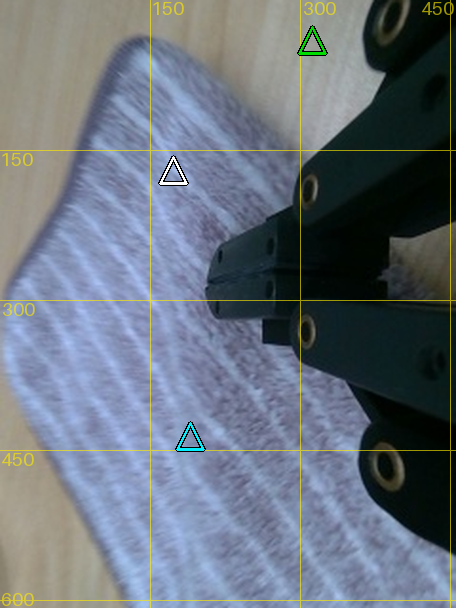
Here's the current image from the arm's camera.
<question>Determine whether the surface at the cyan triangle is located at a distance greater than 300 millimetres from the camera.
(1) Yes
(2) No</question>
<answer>2</answer>
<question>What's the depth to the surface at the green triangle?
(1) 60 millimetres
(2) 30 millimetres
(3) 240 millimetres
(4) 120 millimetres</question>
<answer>4</answer>
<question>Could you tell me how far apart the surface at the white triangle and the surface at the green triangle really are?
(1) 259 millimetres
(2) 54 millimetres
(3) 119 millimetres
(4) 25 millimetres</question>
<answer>2</answer>
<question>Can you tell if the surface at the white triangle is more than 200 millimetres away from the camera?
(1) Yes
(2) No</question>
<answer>2</answer>
